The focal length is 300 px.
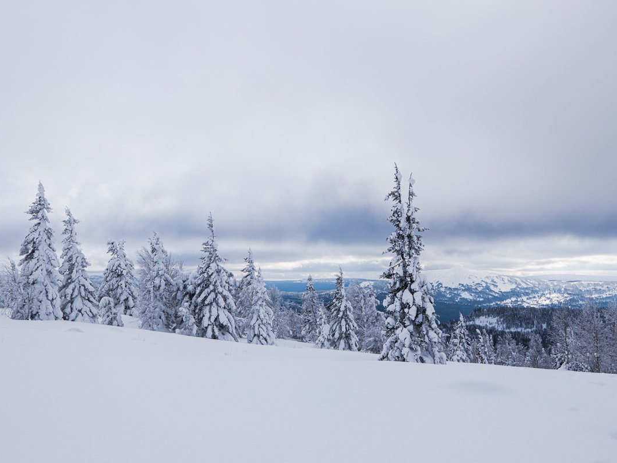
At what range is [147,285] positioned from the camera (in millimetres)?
30984

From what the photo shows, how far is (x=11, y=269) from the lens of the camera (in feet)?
135

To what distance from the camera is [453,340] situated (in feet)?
163

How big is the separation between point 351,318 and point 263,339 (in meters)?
10.7

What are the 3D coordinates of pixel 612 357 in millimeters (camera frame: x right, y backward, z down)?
(31631, -31501, 13107)

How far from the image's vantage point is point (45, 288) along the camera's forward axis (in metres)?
20.3

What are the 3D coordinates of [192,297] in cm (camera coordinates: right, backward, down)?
(-1069, -2787, 615)

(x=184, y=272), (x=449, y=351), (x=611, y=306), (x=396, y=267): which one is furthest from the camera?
(x=449, y=351)

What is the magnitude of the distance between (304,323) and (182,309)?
135ft

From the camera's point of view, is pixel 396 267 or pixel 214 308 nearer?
pixel 396 267

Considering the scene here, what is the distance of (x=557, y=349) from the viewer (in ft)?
174

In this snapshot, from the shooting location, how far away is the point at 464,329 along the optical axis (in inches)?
1934

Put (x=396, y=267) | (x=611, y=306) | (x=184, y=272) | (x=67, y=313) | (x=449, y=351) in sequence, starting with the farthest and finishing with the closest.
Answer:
(x=449, y=351)
(x=611, y=306)
(x=184, y=272)
(x=67, y=313)
(x=396, y=267)

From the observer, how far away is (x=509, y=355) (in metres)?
74.4

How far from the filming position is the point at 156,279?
95.4 ft

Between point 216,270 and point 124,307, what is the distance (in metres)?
20.8

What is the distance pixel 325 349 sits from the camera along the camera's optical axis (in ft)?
74.4

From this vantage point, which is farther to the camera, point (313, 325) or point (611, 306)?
point (313, 325)

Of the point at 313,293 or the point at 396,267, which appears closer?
the point at 396,267

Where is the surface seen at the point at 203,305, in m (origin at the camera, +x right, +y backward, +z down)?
(-9.12, -26.28, 6.51)

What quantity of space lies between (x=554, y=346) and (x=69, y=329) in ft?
254

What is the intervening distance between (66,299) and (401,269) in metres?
26.5

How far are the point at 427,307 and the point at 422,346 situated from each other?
7.64 ft
